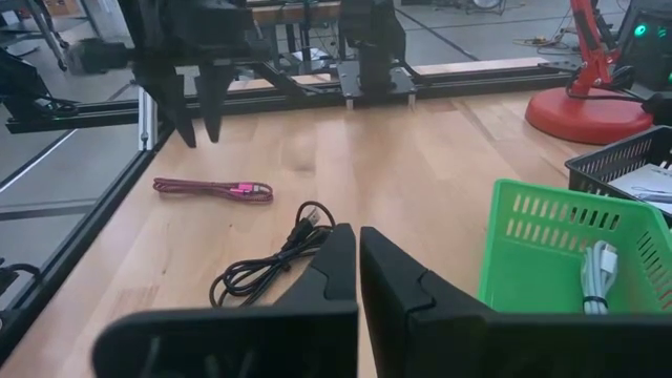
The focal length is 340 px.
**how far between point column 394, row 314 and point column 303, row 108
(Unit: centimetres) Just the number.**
56.6

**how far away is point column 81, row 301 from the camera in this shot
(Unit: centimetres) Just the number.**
28.4

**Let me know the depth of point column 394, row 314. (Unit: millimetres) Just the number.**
68

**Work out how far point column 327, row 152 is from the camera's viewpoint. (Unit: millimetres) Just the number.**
471

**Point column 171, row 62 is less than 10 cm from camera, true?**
No

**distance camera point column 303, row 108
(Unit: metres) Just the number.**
0.605

